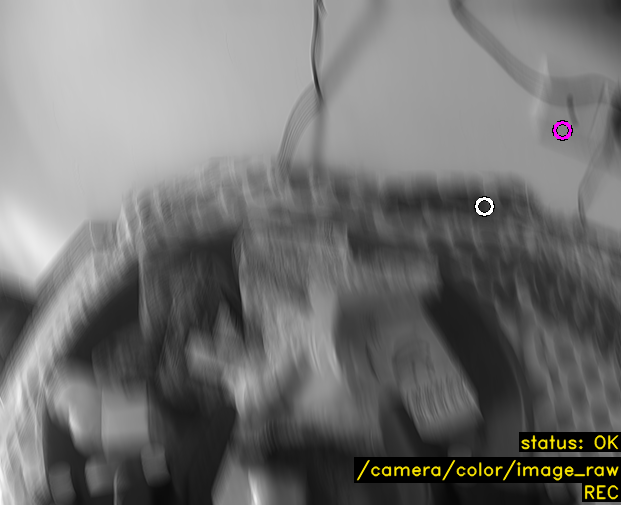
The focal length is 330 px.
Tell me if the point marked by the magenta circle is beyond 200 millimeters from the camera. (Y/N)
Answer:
Y
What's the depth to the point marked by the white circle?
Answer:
366 millimeters
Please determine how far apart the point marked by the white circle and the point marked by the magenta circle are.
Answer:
145 millimeters
